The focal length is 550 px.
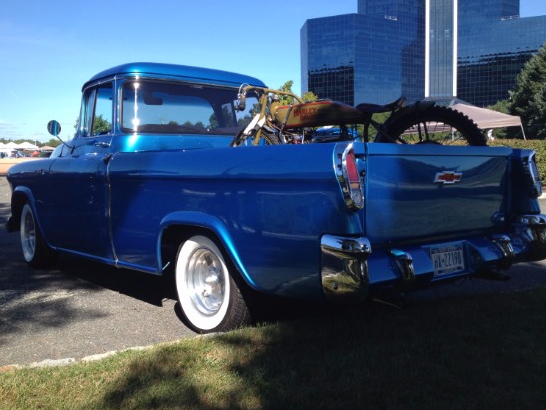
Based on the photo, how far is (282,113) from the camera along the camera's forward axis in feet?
16.9

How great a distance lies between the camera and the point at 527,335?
141 inches

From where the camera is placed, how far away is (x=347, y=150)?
3.00m

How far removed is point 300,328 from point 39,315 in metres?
2.31

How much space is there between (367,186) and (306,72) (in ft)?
239

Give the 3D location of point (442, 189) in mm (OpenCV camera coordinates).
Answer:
(1130, -103, 3646)

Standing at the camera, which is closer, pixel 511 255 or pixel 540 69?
pixel 511 255

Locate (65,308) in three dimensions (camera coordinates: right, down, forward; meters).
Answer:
(-1.83, 0.91, 4.87)

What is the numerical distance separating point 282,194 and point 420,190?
0.93 m

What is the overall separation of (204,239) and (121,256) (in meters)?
1.03

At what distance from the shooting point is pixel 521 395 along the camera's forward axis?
2742mm

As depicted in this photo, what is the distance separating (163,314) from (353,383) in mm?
2240

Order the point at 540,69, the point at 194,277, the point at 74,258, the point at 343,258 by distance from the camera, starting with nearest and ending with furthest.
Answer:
the point at 343,258, the point at 194,277, the point at 74,258, the point at 540,69

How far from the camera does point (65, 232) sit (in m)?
5.28

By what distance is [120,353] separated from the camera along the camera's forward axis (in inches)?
137

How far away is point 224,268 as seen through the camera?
12.5 ft

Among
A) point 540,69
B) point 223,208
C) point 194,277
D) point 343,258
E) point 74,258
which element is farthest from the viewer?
point 540,69

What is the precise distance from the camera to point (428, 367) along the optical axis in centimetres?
309

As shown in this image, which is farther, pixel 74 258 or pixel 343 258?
pixel 74 258

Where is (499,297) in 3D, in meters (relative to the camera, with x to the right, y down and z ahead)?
(1.92, 0.78, 4.62)

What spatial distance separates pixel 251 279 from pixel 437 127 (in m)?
2.24

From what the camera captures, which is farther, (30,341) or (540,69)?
(540,69)

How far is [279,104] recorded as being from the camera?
535 cm
